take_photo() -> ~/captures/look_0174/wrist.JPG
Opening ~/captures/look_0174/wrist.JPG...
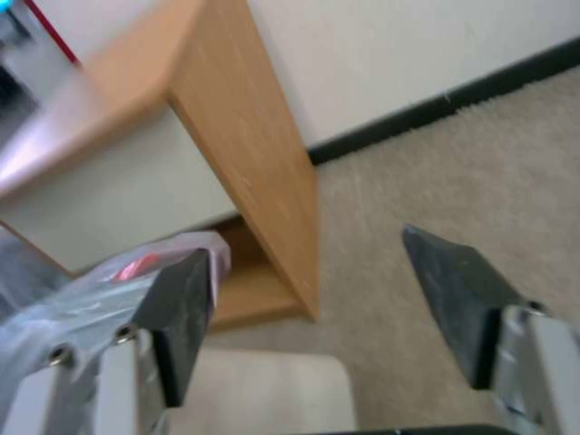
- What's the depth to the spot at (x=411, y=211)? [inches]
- around 25.0 inches
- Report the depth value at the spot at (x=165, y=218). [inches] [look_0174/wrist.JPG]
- around 18.0 inches
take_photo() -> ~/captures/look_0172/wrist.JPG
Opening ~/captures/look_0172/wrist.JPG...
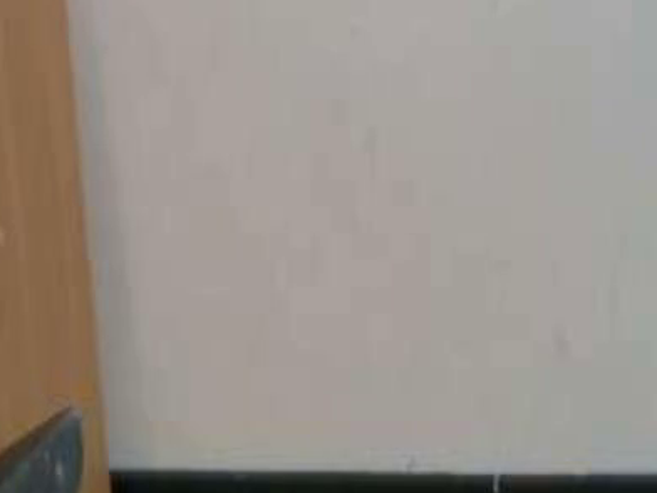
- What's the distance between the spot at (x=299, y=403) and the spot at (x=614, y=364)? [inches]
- around 11.7 inches
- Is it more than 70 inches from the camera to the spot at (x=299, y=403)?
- no
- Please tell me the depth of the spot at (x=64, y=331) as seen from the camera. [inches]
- around 23.1 inches
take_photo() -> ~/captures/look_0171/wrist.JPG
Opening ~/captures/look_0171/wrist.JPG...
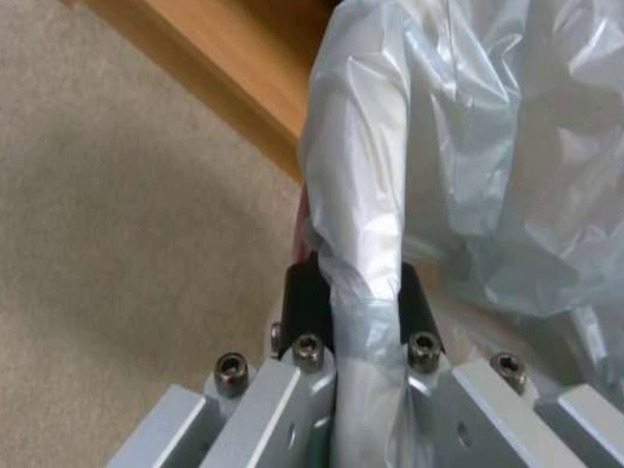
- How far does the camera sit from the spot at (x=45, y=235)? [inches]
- around 13.1 inches
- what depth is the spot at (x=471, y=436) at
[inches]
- around 3.2 inches
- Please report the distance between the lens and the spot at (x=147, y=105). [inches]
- around 16.5 inches
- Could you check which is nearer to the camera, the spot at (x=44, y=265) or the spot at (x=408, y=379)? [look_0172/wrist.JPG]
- the spot at (x=44, y=265)
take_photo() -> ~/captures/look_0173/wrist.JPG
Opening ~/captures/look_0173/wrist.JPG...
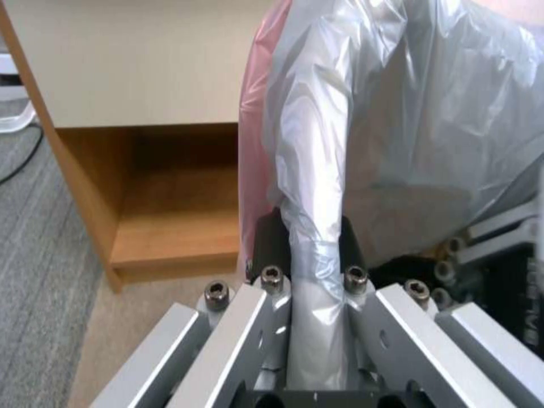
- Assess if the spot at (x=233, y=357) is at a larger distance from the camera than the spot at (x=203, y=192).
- no
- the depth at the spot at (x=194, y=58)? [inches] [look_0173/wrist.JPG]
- around 12.1 inches
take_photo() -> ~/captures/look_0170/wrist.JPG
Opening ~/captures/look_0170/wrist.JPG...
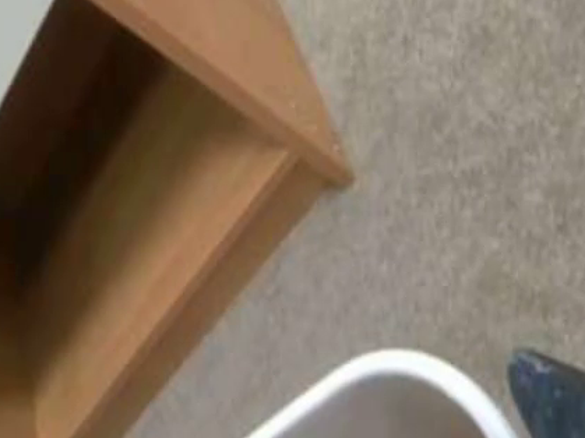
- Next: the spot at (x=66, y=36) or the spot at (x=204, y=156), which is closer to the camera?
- the spot at (x=204, y=156)
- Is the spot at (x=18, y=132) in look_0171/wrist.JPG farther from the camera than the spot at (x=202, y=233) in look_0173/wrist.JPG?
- no
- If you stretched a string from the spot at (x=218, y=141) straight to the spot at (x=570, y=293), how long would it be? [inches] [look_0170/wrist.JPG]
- around 11.8 inches
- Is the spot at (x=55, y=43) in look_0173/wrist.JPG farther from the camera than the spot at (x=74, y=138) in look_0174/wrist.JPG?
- no
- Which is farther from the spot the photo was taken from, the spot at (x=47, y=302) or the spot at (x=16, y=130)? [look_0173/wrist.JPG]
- the spot at (x=16, y=130)
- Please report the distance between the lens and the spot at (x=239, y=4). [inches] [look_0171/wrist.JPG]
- around 17.6 inches
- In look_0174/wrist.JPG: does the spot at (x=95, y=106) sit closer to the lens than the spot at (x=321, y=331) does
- yes
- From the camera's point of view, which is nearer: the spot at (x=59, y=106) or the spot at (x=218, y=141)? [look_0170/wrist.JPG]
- the spot at (x=218, y=141)
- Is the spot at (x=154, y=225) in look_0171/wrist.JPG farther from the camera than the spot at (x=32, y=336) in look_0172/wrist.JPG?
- no
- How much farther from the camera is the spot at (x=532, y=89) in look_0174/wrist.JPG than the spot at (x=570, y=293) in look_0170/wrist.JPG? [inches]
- 7.5 inches
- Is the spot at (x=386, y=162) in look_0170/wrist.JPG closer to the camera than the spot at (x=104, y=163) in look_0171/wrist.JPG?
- no
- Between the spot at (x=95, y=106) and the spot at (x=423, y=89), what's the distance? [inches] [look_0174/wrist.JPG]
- around 27.4 inches
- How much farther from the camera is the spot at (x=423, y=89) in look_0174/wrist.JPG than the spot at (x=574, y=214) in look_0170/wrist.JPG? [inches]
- 10.2 inches
